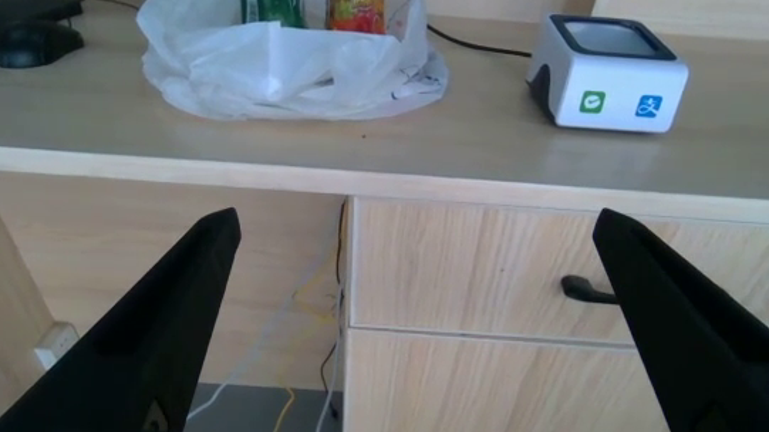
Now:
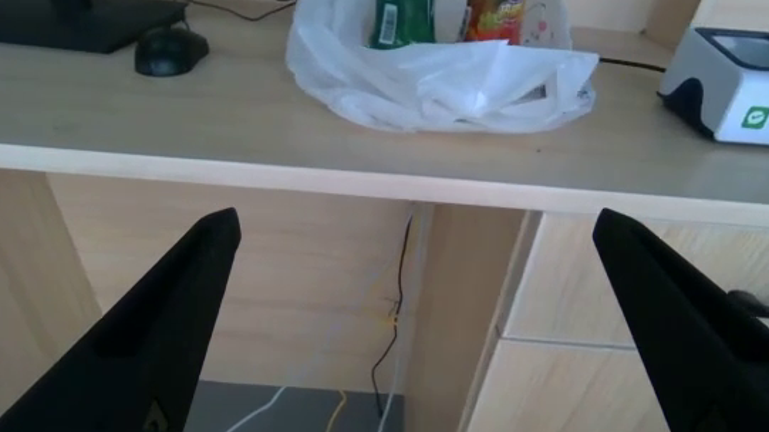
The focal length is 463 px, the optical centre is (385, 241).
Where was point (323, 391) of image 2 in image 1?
[273, 389]
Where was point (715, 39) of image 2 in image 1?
[566, 25]
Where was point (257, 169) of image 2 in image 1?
[65, 155]
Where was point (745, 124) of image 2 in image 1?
[583, 108]
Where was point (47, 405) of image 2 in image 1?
on the gripper
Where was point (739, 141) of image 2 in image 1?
[580, 126]
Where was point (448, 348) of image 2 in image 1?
hidden
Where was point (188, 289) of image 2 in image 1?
on the gripper
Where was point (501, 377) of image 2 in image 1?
[361, 366]
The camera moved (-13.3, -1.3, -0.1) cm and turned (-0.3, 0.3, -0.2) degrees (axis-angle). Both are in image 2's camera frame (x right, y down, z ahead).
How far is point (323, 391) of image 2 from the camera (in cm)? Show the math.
Same point in image 1: (273, 389)
Lens distortion: small
With the camera's turn undone = (273, 389) rotated by (0.3, -0.3, 0.2) degrees = (270, 386)
Parallax in x = 270 - 323 = -53 px
Pixels from centre = 270 - 385 = -115 px
Depth = (focal length * move right - pixels from centre * move ahead) / parallax = (463 * (-13.3) - (-115) * (-0.1)) / (-53) = (-6157.9 - 11.5) / (-53) = -6169.4 / (-53) = 116.4 cm
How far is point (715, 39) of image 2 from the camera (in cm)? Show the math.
Same point in image 1: (566, 25)
Lens distortion: small
With the camera's turn undone = (566, 25) rotated by (0.3, -0.3, 0.2) degrees = (564, 23)
Parallax in x = 564 - 715 = -151 px
Pixels from centre = 564 - 385 = 179 px
Depth = (focal length * move right - pixels from centre * move ahead) / parallax = (463 * (-13.3) - 179 * (-0.1)) / (-151) = (-6157.9 - (-17.9)) / (-151) = -6140 / (-151) = 40.7 cm
